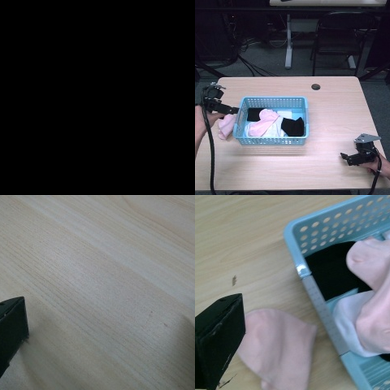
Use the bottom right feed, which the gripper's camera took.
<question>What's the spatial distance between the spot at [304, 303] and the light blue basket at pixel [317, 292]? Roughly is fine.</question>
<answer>About 9cm.</answer>
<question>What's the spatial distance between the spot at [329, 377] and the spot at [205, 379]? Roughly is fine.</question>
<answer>About 19cm.</answer>
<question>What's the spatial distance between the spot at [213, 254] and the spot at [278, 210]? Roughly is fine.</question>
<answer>About 13cm.</answer>
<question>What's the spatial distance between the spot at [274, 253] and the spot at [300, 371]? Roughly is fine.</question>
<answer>About 17cm.</answer>
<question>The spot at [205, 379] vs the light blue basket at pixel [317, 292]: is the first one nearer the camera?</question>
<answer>Yep.</answer>
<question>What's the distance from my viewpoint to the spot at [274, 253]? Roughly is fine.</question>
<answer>About 28cm.</answer>
